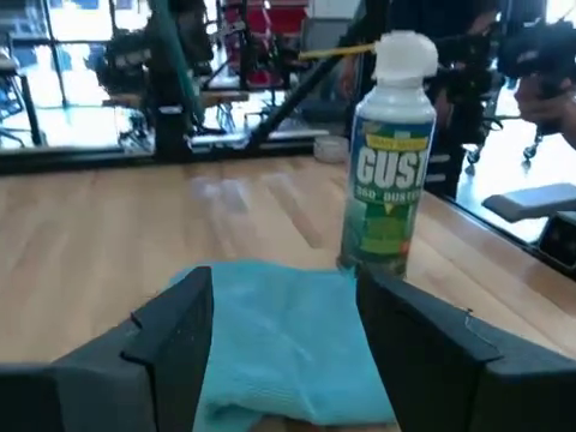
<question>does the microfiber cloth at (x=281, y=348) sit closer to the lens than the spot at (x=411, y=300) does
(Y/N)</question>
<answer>N</answer>
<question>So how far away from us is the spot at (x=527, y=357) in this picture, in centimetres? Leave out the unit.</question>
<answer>6.4</answer>
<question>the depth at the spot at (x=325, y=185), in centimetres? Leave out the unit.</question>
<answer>61.9</answer>
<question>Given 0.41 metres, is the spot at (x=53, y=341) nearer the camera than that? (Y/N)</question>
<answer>Y</answer>
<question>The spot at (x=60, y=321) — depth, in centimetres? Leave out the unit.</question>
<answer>31.6</answer>
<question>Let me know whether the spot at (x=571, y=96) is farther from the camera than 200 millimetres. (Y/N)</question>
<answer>Y</answer>
